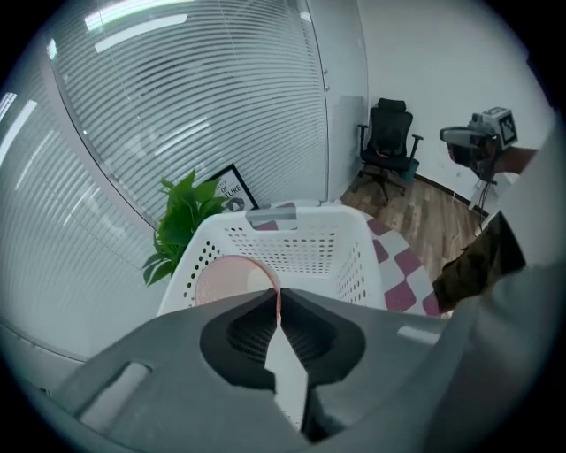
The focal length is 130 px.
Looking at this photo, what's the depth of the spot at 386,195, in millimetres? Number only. 1349
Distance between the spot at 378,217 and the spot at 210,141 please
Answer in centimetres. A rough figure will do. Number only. 160
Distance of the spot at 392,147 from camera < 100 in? Yep
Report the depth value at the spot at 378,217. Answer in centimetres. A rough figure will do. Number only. 128
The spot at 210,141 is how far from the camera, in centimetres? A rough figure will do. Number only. 38
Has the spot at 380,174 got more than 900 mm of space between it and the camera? Yep
